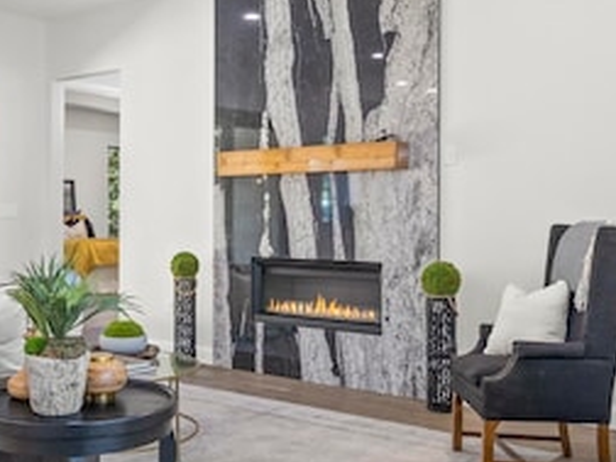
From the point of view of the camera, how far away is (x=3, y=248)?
6849 millimetres

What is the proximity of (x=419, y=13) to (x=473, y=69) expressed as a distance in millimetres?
501

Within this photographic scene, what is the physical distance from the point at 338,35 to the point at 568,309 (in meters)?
2.50

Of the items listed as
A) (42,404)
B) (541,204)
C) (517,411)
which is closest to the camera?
(42,404)

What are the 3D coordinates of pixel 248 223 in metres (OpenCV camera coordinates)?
(-0.45, -0.06, 5.81)

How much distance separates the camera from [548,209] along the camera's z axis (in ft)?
15.6

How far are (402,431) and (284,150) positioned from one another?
2.12 meters

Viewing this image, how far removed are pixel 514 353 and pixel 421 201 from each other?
1.78 m

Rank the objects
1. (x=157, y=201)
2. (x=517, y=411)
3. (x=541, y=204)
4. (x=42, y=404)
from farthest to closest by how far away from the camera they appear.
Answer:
(x=157, y=201) → (x=541, y=204) → (x=517, y=411) → (x=42, y=404)

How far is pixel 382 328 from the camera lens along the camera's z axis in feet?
17.3

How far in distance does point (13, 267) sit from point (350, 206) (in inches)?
130

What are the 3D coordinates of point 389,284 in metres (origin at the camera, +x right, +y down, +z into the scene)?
(0.49, 0.33, 5.24)

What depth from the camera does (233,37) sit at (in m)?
5.86

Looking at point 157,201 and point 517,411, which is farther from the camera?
point 157,201

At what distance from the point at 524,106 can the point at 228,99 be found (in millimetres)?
2125

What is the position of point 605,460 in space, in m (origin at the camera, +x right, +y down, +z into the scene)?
(1.18, 0.93, 3.56)

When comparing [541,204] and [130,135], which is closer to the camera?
[541,204]

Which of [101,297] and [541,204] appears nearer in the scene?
[101,297]

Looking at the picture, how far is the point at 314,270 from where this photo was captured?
5.57 metres

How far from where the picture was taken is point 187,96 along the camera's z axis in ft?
20.2

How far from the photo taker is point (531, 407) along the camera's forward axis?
349 cm

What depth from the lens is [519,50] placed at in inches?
189

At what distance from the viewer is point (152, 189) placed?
6.37 meters
